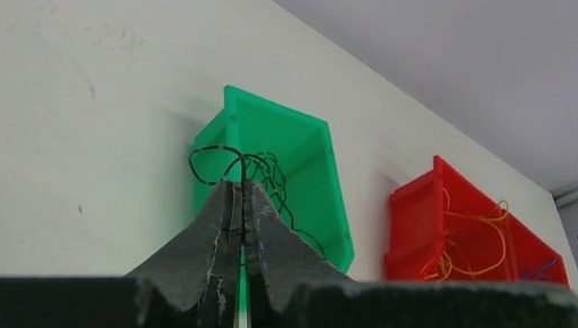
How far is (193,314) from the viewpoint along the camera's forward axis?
0.044 meters

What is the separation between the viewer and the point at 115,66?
468 millimetres

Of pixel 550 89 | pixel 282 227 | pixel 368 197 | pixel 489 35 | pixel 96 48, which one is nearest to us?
pixel 282 227

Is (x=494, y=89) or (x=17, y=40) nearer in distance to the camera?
(x=17, y=40)

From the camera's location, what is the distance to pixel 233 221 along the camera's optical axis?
0.108m

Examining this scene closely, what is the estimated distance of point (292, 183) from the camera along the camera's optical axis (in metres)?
0.505

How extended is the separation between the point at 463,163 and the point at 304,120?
0.439m

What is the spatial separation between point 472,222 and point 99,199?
0.460 meters

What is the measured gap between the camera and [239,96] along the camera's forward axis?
43.6cm

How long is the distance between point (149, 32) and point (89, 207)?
0.227 m

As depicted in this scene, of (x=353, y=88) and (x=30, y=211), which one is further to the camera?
(x=353, y=88)

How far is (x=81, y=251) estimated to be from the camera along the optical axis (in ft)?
1.192

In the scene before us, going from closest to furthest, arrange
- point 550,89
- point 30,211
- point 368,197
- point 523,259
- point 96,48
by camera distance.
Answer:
point 30,211 < point 96,48 < point 368,197 < point 523,259 < point 550,89

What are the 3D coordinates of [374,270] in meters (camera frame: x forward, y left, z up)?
(0.560, -0.093, -0.116)

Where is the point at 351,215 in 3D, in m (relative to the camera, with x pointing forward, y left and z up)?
(0.580, -0.070, -0.058)

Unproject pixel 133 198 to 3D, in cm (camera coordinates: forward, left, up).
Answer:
(41.3, 13.2, -2.9)

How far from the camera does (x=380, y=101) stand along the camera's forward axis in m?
0.760

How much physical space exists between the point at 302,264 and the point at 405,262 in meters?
0.486

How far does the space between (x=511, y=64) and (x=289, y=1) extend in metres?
0.362

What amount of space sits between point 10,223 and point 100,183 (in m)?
0.078

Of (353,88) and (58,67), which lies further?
(353,88)

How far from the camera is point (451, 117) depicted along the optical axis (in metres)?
0.883

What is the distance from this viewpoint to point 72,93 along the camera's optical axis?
423 millimetres
